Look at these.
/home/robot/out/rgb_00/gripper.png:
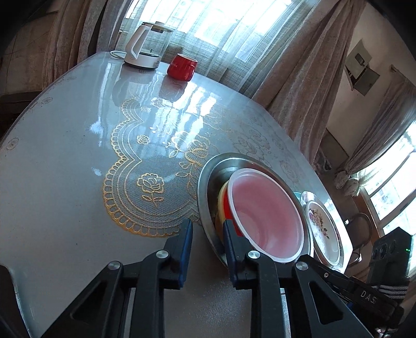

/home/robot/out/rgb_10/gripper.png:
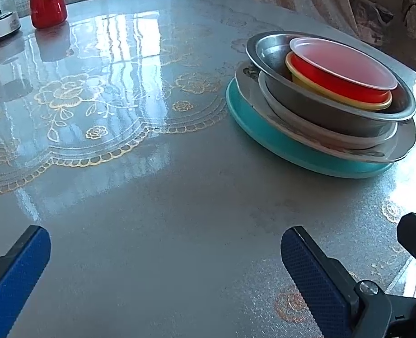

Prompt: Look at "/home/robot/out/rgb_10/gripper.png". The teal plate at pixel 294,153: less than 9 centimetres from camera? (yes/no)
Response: no

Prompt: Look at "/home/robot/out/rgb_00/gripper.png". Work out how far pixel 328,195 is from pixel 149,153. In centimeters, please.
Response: 69.3 centimetres

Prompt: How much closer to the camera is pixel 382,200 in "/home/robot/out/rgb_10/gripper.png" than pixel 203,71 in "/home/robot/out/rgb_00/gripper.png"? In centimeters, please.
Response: 64.7 centimetres

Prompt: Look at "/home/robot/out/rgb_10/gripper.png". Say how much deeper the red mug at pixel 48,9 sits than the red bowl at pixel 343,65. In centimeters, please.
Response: 20.2 centimetres

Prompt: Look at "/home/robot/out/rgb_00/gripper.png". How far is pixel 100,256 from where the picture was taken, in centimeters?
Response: 10.2 centimetres

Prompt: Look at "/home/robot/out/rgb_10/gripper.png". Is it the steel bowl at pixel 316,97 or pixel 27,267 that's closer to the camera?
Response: pixel 27,267

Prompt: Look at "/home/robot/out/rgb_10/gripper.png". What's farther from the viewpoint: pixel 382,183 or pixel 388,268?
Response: pixel 382,183

